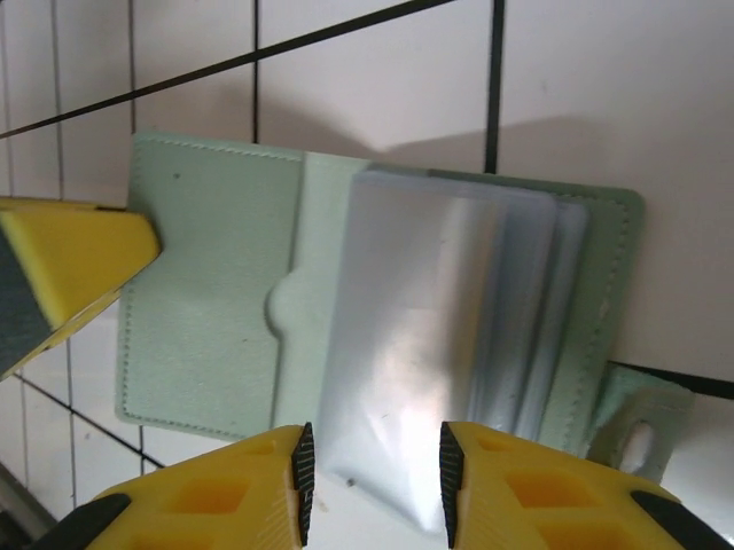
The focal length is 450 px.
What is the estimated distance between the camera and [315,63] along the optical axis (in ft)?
0.528

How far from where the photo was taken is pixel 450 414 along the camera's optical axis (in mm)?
114

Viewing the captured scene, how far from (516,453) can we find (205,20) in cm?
21.1

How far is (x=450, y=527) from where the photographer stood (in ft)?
0.280

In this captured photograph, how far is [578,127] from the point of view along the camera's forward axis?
0.365 feet

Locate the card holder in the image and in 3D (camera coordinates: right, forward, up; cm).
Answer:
(207,309), at (-5.6, 15.9, -1.1)

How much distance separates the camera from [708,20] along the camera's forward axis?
95mm

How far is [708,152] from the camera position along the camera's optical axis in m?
0.097

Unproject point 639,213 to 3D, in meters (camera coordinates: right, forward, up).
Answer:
(0.063, 0.104, 0.015)

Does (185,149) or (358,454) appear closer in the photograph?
(358,454)

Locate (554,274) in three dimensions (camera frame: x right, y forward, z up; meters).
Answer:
(0.046, 0.110, 0.001)

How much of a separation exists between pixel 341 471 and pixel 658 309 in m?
0.096

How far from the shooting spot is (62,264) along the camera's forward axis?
12.9 centimetres

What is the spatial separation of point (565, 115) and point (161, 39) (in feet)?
0.653

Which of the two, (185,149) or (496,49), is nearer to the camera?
(496,49)

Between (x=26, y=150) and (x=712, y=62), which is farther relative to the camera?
(x=26, y=150)

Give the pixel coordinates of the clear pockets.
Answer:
(424,344)

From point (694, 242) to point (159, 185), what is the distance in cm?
15.7

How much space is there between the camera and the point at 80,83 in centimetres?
27.5
